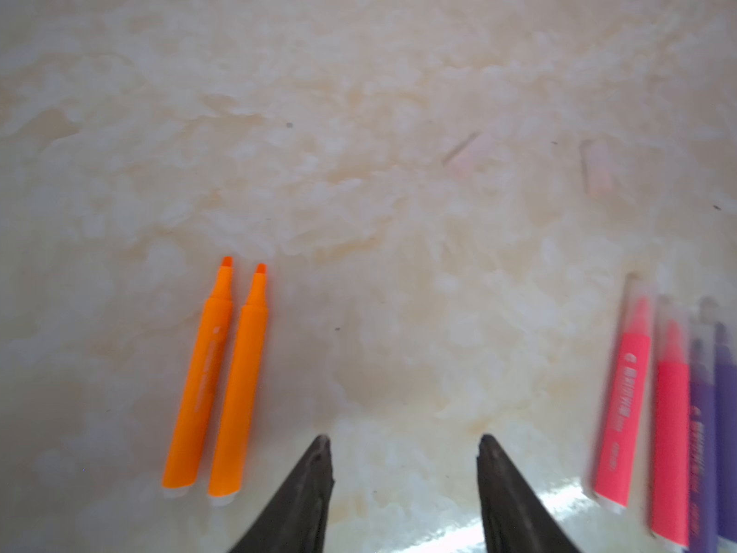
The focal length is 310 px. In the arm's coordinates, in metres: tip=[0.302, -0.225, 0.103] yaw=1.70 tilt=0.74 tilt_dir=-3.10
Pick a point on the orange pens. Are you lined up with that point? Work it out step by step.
Orange pens: pixel (216, 383)
Spot straight below the gripper: (387, 413)
Gap right in the image ≈ -0.101 m
Gap up in the image ≈ 0.017 m
Image right, in the arm's axes = (cos(yaw), sin(yaw)) = (cos(1.70), sin(1.70)) = (-0.129, 0.992)
Image up, in the arm's axes = (-sin(yaw), cos(yaw)) = (-0.992, -0.129)
Move = gap right × image right + gap up × image up = -0.101 × (-0.129, 0.992) + 0.017 × (-0.992, -0.129) = (-0.004, -0.102) m
Target = tip + move = (0.302, -0.225) + (-0.004, -0.102) = (0.298, -0.327) m
Length of the move = √((-0.004)² + (-0.102)²) = 0.102 m
Lined up (within 0.02 m)? 0.102 ≥ 0.02, so no
